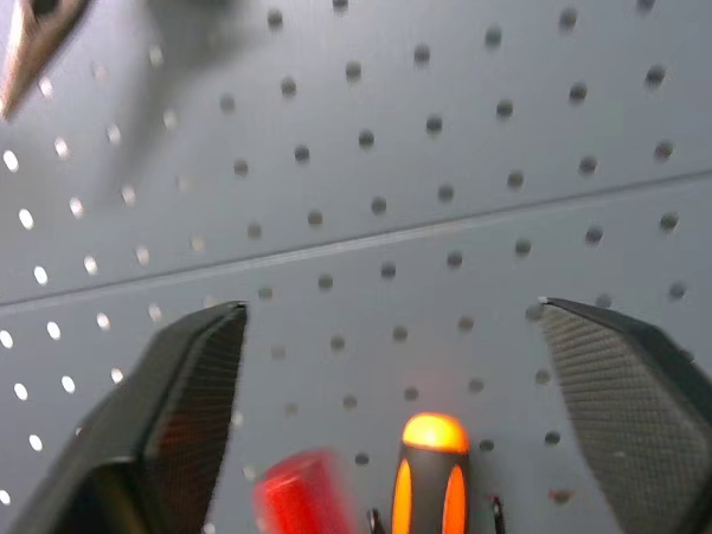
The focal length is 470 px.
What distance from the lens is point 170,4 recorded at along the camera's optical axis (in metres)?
0.17

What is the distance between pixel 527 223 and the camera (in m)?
0.17

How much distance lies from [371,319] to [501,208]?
0.06m

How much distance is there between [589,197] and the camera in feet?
0.54

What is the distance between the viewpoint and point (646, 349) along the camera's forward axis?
0.239 feet

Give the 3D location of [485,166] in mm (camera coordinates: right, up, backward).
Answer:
(46, 36, -167)

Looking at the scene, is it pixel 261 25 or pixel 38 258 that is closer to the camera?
pixel 261 25

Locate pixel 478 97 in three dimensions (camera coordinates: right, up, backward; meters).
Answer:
(0.043, 0.060, -0.164)

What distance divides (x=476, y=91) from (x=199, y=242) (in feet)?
0.39

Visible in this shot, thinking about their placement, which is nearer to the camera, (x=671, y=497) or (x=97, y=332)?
(x=671, y=497)

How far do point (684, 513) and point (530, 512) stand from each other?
0.14 metres

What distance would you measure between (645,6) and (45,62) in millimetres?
192

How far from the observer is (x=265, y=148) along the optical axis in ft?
0.58

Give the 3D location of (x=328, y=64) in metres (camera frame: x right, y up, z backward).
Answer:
(-0.010, 0.073, -0.170)

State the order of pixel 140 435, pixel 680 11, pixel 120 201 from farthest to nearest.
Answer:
pixel 120 201, pixel 680 11, pixel 140 435

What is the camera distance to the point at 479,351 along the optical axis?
0.18 m

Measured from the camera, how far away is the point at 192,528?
6.7cm

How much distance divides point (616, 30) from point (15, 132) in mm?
223

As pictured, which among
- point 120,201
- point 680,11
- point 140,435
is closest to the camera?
point 140,435

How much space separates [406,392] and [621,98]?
0.429 ft

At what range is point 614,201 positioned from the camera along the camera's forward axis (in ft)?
0.53

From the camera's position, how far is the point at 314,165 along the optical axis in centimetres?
17.6

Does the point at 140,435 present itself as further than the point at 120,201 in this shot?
No
